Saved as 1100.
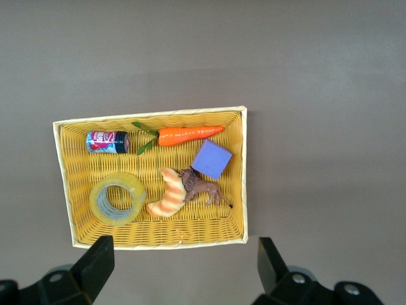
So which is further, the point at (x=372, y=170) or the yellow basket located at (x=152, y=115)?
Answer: The point at (x=372, y=170)
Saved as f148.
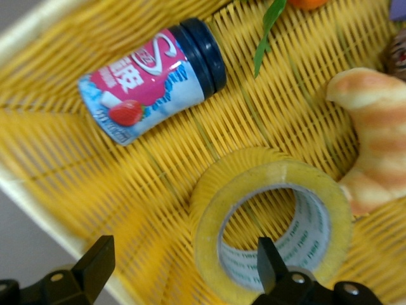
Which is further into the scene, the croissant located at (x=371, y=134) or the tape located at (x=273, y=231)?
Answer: The tape
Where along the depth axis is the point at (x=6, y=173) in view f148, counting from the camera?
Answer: Around 12.6 cm
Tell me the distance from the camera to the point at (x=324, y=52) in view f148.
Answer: Around 19.0 cm
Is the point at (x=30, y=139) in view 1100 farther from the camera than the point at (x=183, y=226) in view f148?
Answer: Yes
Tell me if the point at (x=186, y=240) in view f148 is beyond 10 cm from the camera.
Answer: Yes
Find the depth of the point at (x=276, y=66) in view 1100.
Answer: Around 53.1 cm
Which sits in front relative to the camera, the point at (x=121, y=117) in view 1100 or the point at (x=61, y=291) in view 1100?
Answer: The point at (x=61, y=291) in view 1100
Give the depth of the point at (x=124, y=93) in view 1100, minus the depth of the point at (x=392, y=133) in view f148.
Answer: 36.5 cm
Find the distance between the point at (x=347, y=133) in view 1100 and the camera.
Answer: Around 55.2 cm
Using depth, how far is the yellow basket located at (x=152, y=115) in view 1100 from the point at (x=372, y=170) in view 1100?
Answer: Around 51.2 cm
